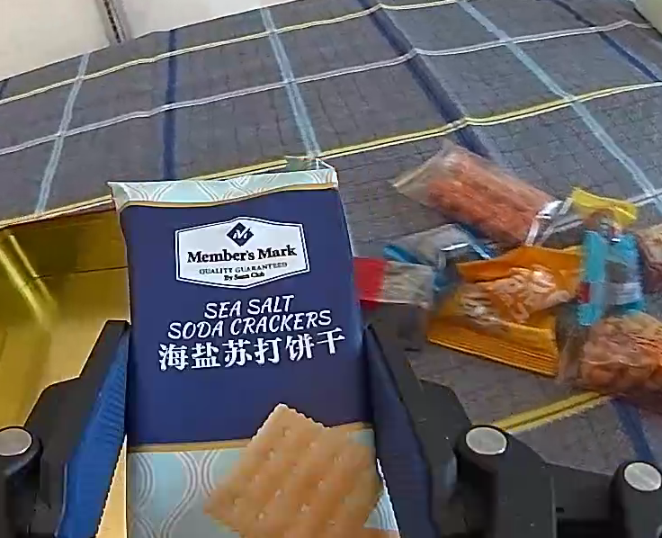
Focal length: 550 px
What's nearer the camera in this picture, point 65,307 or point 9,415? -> Point 9,415
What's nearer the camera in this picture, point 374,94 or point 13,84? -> Point 374,94
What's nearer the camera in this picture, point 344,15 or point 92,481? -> Point 92,481
